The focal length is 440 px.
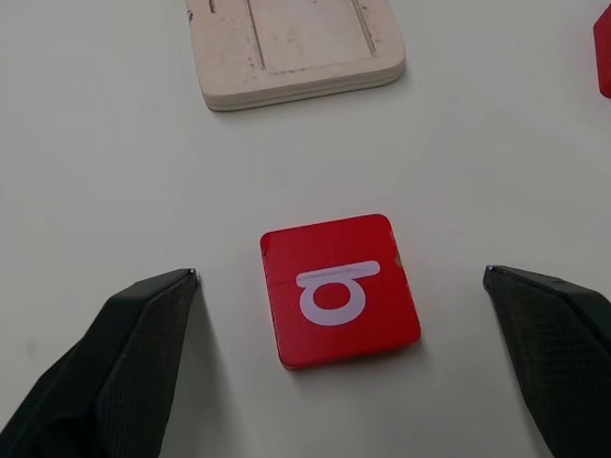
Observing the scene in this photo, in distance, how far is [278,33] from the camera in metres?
0.127

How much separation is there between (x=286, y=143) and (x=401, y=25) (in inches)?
2.23

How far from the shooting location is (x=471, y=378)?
0.309 feet

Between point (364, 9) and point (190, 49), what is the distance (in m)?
0.053

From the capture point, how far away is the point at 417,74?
130 mm

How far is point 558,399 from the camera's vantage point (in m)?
0.074

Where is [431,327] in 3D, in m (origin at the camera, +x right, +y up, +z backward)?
(0.028, -0.022, -0.098)

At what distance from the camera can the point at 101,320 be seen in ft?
0.228

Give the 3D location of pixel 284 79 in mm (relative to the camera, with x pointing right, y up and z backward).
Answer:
(-6, 41, -119)

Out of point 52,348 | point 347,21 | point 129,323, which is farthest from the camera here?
point 347,21

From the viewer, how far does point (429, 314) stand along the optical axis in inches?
3.89

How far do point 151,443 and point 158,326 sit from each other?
20mm

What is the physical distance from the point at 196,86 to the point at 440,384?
102 millimetres

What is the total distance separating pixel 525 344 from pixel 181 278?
70 millimetres

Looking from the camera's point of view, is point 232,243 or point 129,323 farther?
point 232,243

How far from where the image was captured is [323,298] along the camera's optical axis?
0.093m

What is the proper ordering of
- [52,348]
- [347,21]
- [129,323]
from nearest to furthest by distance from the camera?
[129,323], [52,348], [347,21]

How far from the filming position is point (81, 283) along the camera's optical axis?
98mm

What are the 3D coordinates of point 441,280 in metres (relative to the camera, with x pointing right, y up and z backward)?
(0.032, -0.012, -0.102)

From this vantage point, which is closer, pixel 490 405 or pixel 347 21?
pixel 490 405

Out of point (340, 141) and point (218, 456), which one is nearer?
point (218, 456)

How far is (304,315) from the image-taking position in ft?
0.301
